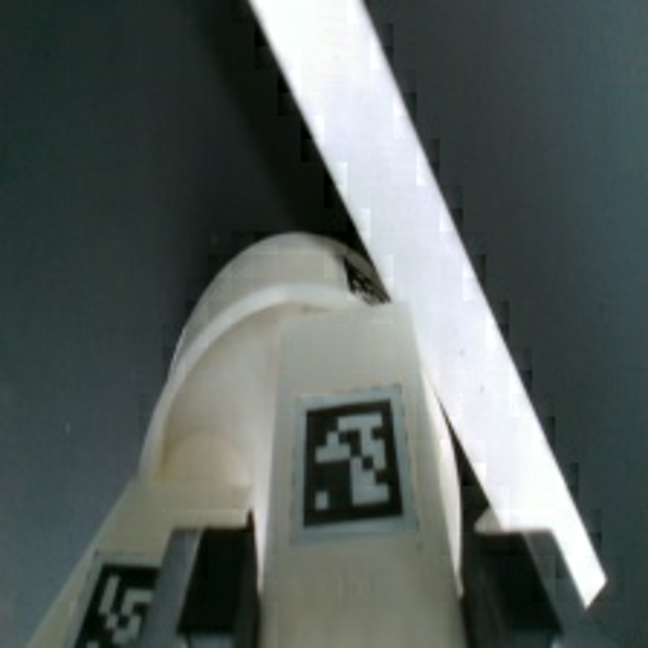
I want to know how far point (x=143, y=391) is from the camera. Reply in plain English. Maybe 16cm.
Report the depth value at point (x=365, y=186). Reply in plain English. About 12cm.
Range to point (x=568, y=499)? Reply in plain English. Estimated at 15cm.
Estimate the distance from the camera to point (x=82, y=120). Reply in plain English. Looks like 14cm.
I'm trying to figure out if point (x=27, y=478) or point (x=446, y=394) is closer to the camera. Which? Reply in plain English. Point (x=446, y=394), by the look of it.
